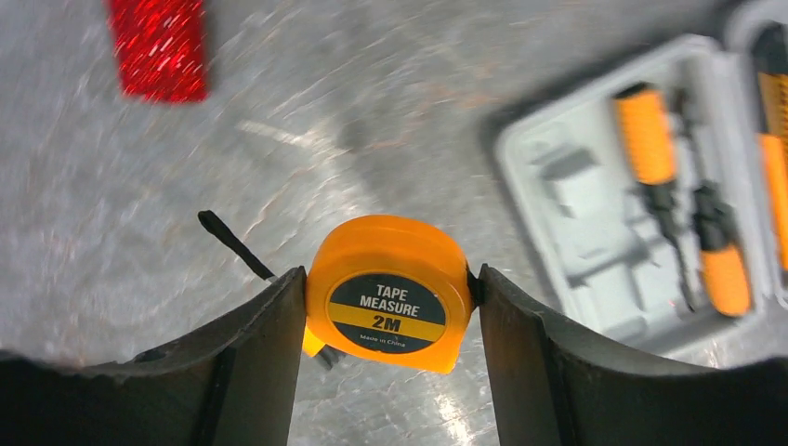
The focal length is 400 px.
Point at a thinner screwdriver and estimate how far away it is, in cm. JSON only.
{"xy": [644, 125], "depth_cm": 21.6}
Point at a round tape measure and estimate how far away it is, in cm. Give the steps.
Pixel: (389, 304)
Opposite edges: (311, 271), (472, 308)
Span in the image = sqrt((472 - 311)^2 + (308 - 271)^2) = 165 px
Real span: about 5.5 cm
Depth = focal length * real span / span in the image = 400 * 5.5 / 165 = 13.3 cm
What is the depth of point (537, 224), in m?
0.238
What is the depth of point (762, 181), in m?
0.231
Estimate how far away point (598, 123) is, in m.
0.234
